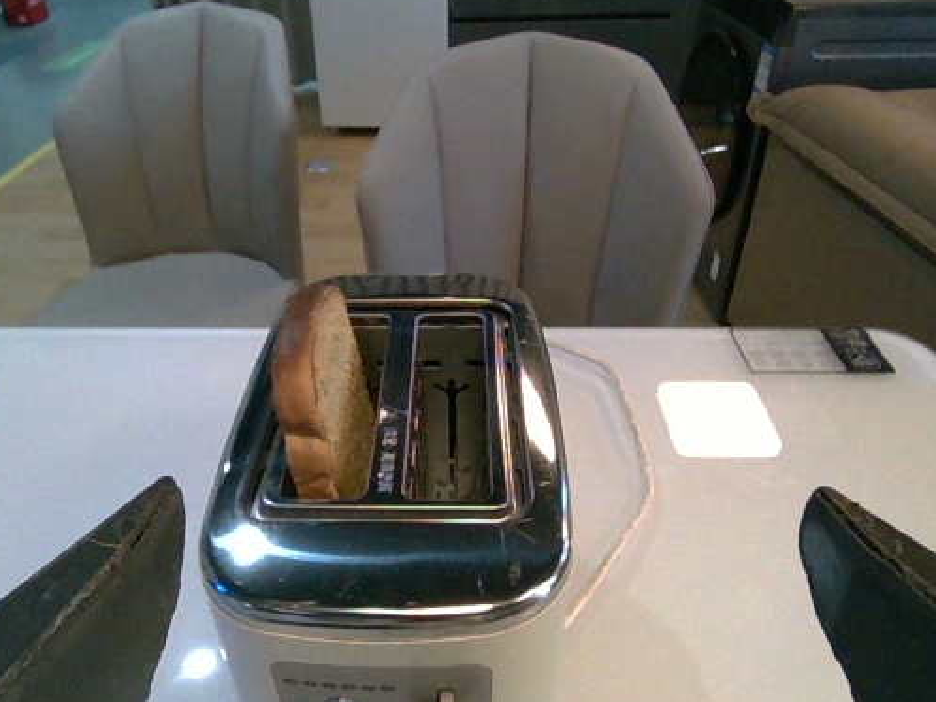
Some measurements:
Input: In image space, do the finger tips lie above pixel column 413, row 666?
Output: Yes.
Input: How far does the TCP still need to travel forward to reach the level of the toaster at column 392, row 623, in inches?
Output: Approx. 4.2 in.
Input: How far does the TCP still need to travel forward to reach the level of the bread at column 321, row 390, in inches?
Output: Approx. 7.8 in.
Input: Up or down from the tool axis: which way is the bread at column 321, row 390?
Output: Move the gripper down.
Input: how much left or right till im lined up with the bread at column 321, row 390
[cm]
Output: My estimate is 5.6 cm left.
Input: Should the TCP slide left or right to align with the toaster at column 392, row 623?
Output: Confirmed: left.
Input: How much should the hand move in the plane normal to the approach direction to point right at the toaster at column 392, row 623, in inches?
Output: Move 0.8 in left and 6.0 in down.
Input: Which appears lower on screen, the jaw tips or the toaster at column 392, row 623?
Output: In the photo, the toaster at column 392, row 623 appears lower than the jaw tips.
